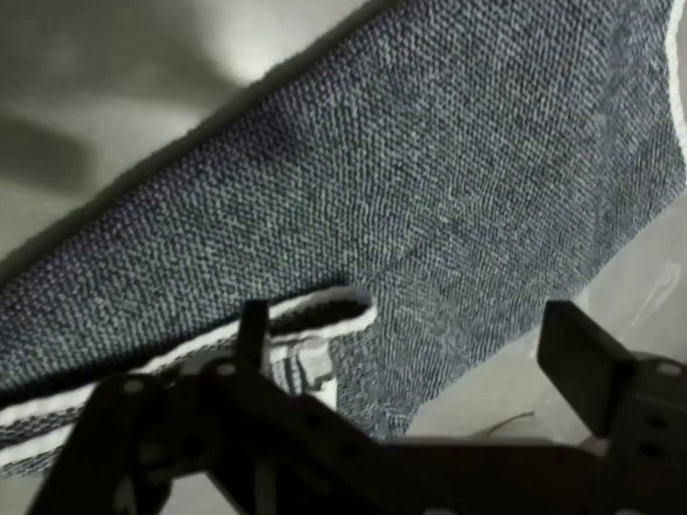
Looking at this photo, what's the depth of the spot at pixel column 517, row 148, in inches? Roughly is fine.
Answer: 11
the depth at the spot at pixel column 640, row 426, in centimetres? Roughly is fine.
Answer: 9
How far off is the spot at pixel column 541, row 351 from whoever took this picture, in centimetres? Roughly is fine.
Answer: 17
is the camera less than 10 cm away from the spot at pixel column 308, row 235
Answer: No.
